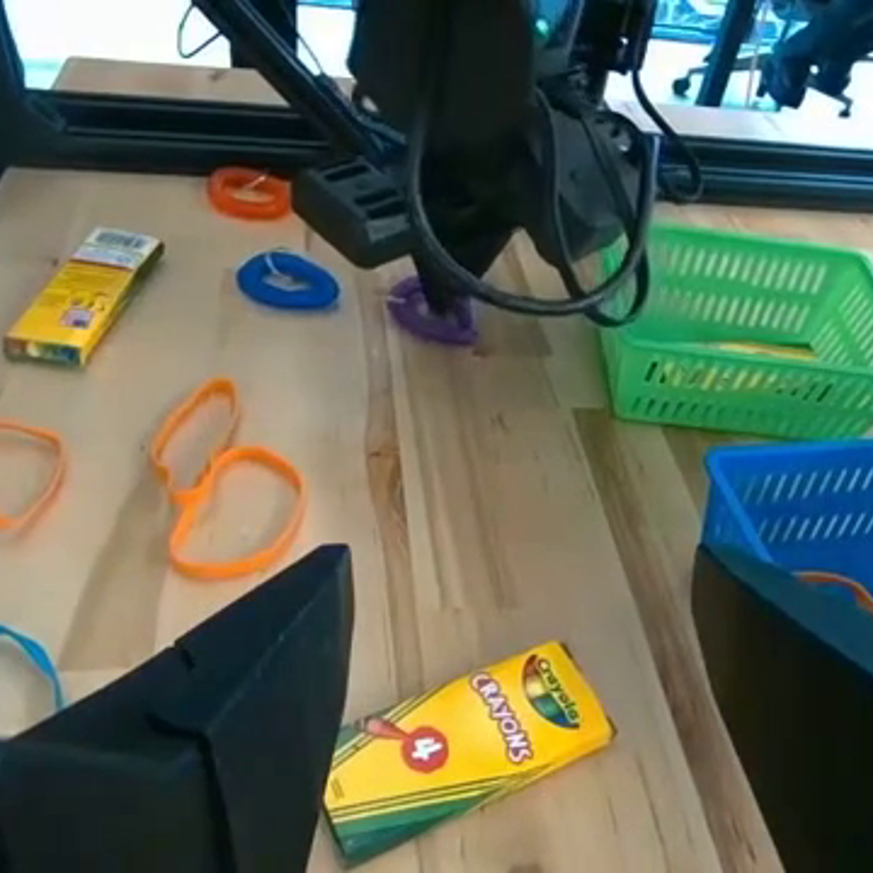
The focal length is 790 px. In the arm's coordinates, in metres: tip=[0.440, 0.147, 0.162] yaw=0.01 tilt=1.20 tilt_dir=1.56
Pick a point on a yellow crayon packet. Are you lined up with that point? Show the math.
Yellow crayon packet: pixel (466, 740)
Spot straight below the gripper: below the image
Gap right in the image ≈ 0.001 m
Gap up in the image ≈ 0.053 m
Image right, in the arm's axes = (cos(yaw), sin(yaw)) = (cos(0.01), sin(0.01)) = (1.000, 0.010)
Image up, in the arm's axes = (-sin(yaw), cos(yaw)) = (-0.010, 1.000)
Move = gap right × image right + gap up × image up = 0.001 × (1.000, 0.010) + 0.053 × (-0.010, 1.000) = (0.000, 0.053) m
New position = tip + move = (0.440, 0.147) + (0.000, 0.053) = (0.440, 0.200) m
Length of the move = √(0.000² + 0.053²) = 0.053 m
Lined up (within 0.02 m)? 0.053 ≥ 0.02, so no
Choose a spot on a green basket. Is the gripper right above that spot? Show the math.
Green basket: pixel (743, 289)
Spot straight below the gripper: below the image
Gap right in the image ≈ 0.157 m
Gap up in the image ≈ 0.320 m
Image right, in the arm's axes = (cos(yaw), sin(yaw)) = (cos(0.01), sin(0.01)) = (1.000, 0.010)
Image up, in the arm's axes = (-sin(yaw), cos(yaw)) = (-0.010, 1.000)
Move = gap right × image right + gap up × image up = 0.157 × (1.000, 0.010) + 0.320 × (-0.010, 1.000) = (0.154, 0.322) m
New position = tip + move = (0.440, 0.147) + (0.154, 0.322) = (0.594, 0.469) m
Length of the move = √(0.154² + 0.322²) = 0.357 m
Lined up (within 0.02 m)? 0.357 ≥ 0.02, so no
